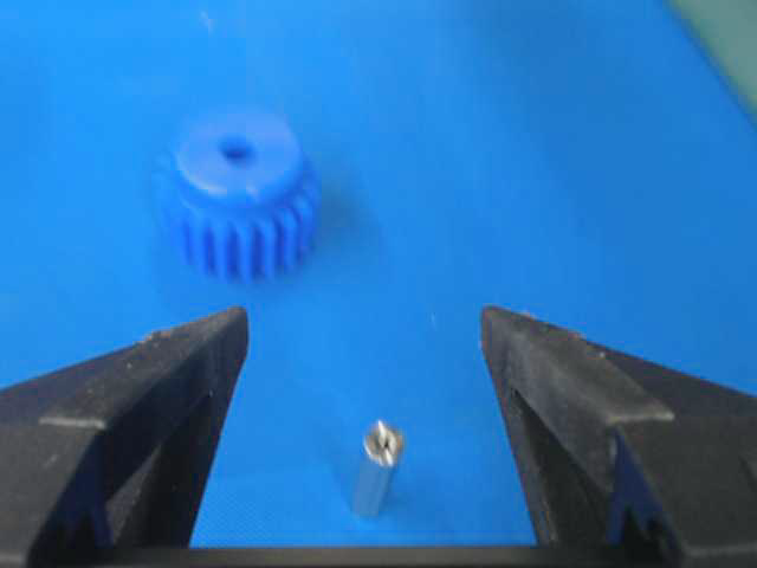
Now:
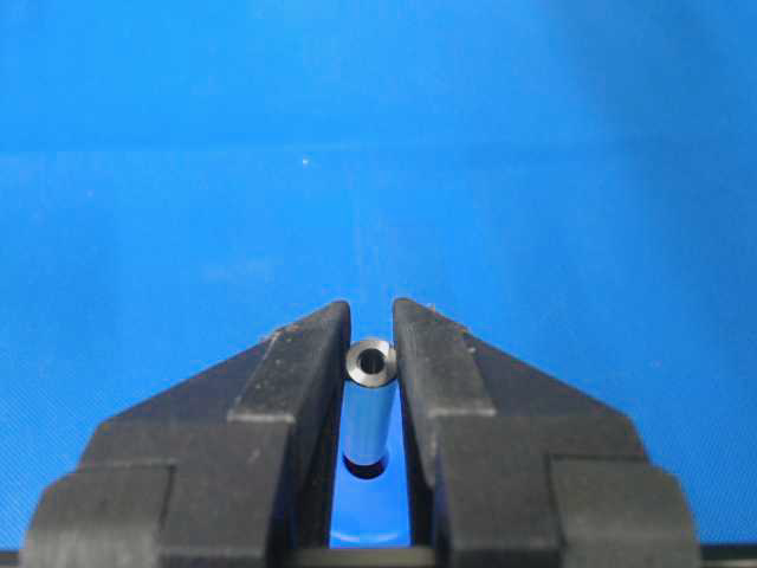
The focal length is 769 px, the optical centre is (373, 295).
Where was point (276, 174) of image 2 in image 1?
[168, 24]
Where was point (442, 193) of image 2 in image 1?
[300, 37]
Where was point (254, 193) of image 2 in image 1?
[150, 35]
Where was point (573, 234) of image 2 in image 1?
[401, 64]
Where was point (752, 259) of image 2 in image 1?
[540, 82]
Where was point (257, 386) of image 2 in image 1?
on the gripper
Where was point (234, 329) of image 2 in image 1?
[131, 118]
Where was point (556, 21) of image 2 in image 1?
out of view
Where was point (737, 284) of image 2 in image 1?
[527, 96]
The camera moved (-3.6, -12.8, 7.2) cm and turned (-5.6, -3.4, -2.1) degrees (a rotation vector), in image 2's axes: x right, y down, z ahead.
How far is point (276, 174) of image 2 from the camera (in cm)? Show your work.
In image 1: (168, 24)
Lens distortion: small
With the camera's turn undone = (168, 24) rotated by (5.6, 3.4, 2.1) degrees = (221, -66)
Disparity in y = -66 - 174 = -240 px
Pixels from centre = -66 - 295 = -361 px
Depth = (focal length * move down - pixels from centre * move ahead) / disparity = (769 * (-12.8) - (-361) * 7.2) / (-240) = (-9843.2 - (-2599.2)) / (-240) = -7244 / (-240) = 30.2 cm
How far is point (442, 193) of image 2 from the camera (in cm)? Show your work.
In image 1: (300, 37)
Lens distortion: small
With the camera's turn undone = (300, 37) rotated by (5.6, 3.4, 2.1) degrees = (355, -50)
Disparity in y = -50 - 193 = -243 px
Pixels from centre = -50 - 295 = -345 px
Depth = (focal length * move down - pixels from centre * move ahead) / disparity = (769 * (-12.8) - (-345) * 7.2) / (-243) = (-9843.2 - (-2484)) / (-243) = -7359.2 / (-243) = 30.3 cm
